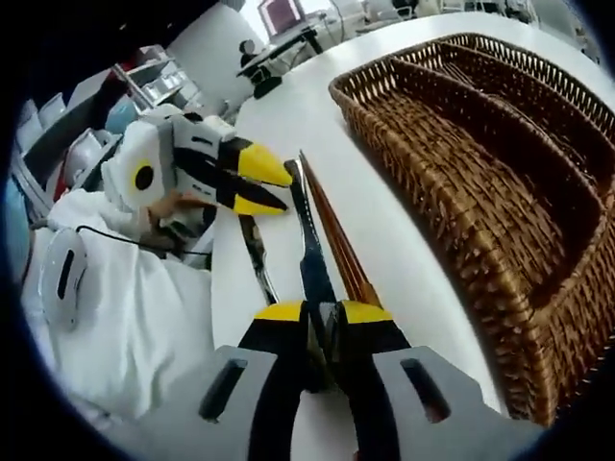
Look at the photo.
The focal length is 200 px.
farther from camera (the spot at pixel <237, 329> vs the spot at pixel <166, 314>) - the spot at pixel <166, 314>
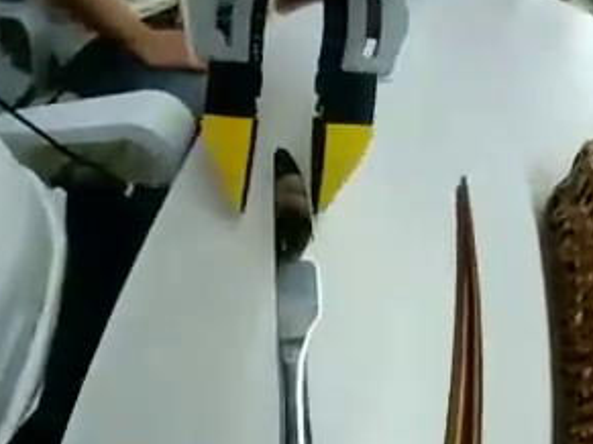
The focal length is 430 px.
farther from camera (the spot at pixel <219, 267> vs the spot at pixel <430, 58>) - the spot at pixel <430, 58>
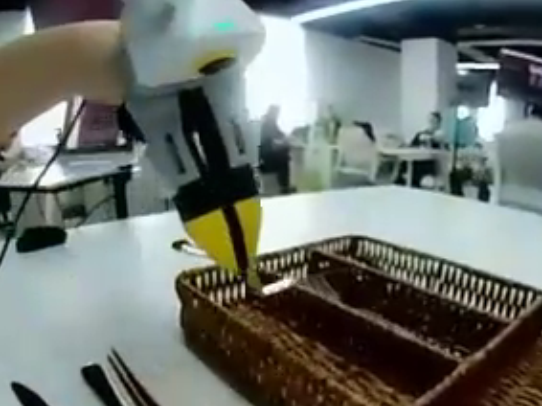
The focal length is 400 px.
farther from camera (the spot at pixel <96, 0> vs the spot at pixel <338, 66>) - the spot at pixel <338, 66>
